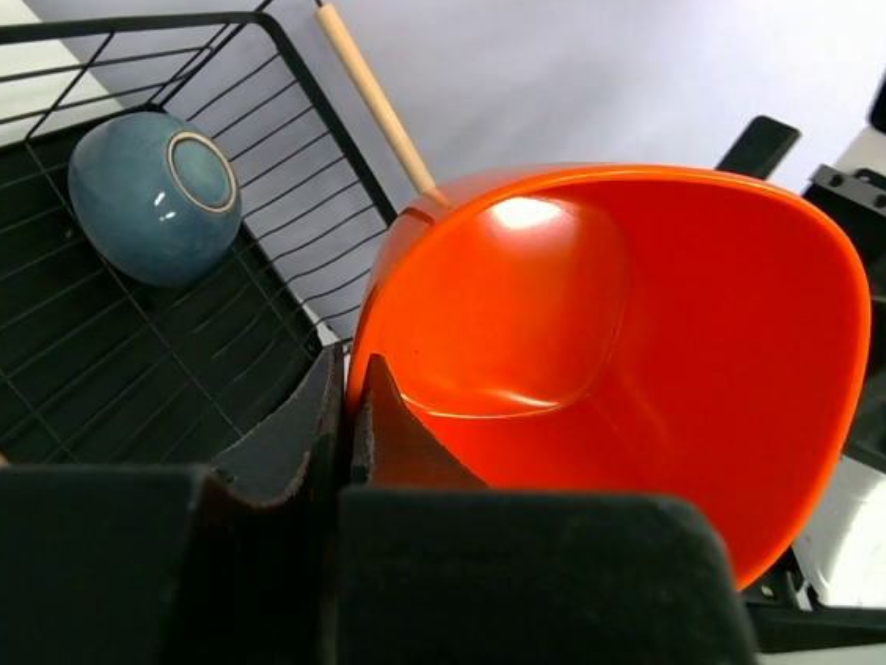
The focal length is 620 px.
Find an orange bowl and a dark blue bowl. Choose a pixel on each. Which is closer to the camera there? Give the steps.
Orange bowl: pixel (613, 327), depth ≈ 20.0 cm
Dark blue bowl: pixel (156, 200), depth ≈ 43.8 cm
Compare the depths: 20.0 < 43.8
Answer: orange bowl
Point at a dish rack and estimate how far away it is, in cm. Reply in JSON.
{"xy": [76, 362], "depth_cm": 42.6}
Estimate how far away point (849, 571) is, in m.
0.444
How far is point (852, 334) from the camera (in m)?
0.138
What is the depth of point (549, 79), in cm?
56.8
